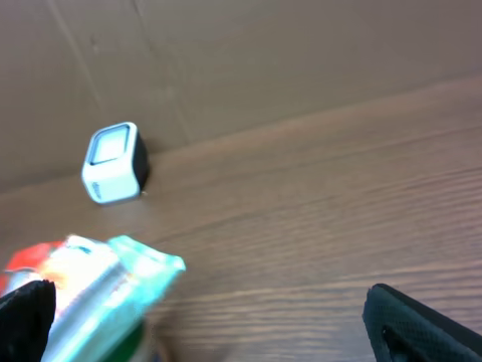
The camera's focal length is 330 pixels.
<question>Which one, up or down in the camera frame, makes the tool point straight at the soft green packet?
(A) up
(B) down</question>
<answer>(B)</answer>
<question>After a 0.06 metres push forward along its pointing axis, is the end effector still shy of the soft green packet?
(A) No
(B) Yes</question>
<answer>(B)</answer>
<question>What's the lateral misalignment of the soft green packet relative to the jaws?
(A) right 0.063 metres
(B) left 0.063 metres</question>
<answer>(B)</answer>
